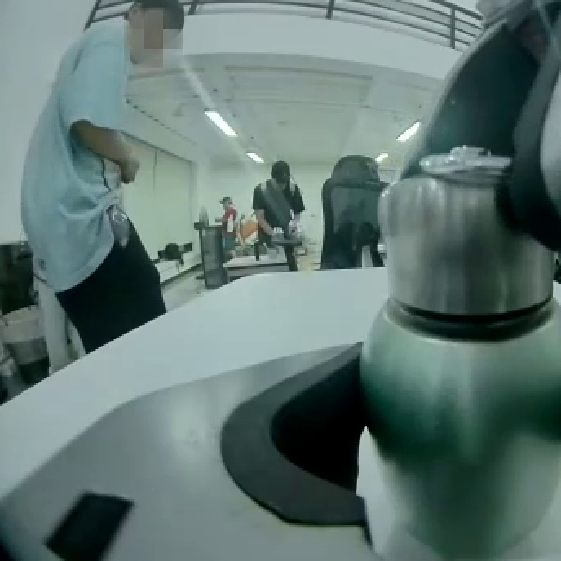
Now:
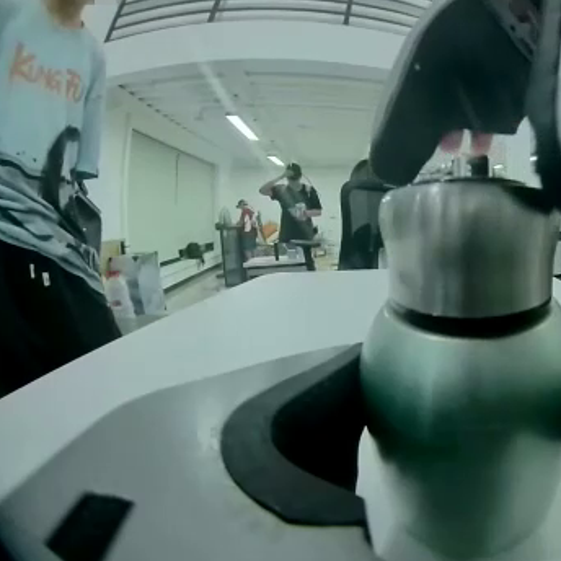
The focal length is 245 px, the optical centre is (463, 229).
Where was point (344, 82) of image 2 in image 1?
[326, 77]
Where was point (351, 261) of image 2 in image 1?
[333, 260]
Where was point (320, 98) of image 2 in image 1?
[301, 93]
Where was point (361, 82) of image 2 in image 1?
[343, 77]
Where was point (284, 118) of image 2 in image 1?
[265, 113]
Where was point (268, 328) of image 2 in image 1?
[253, 330]
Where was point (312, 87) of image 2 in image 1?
[293, 82]
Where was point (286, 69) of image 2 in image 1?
[267, 64]
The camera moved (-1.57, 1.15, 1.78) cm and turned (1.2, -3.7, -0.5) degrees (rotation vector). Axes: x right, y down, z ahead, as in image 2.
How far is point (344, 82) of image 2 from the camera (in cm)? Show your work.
Same point in image 1: (326, 77)
Lens distortion: too large to triangulate
Estimated depth ≈ 264.6 cm
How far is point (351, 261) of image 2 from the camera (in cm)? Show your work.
Same point in image 1: (333, 260)
Lens distortion: too large to triangulate
Estimated depth ≈ 127.4 cm
